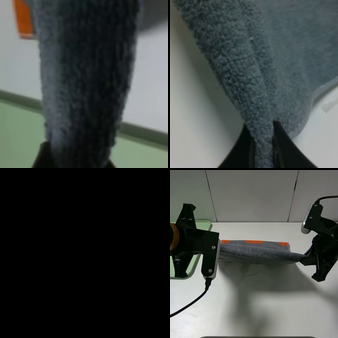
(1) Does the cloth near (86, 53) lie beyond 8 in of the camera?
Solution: no
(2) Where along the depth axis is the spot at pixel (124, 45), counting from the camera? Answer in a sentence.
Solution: The camera is 3.5 in from the spot at pixel (124, 45).
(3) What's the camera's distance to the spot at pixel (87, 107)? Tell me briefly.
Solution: Roughly 3.6 in from the viewpoint.
